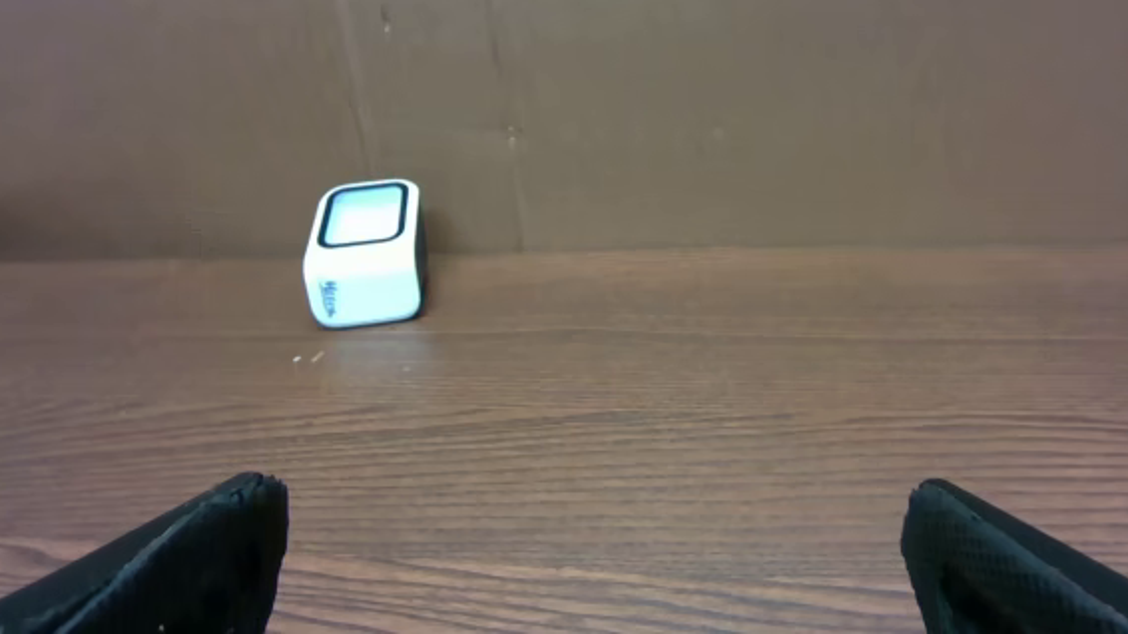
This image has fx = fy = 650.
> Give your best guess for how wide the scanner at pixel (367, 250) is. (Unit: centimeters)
9.3
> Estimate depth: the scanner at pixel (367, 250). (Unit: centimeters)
51.8
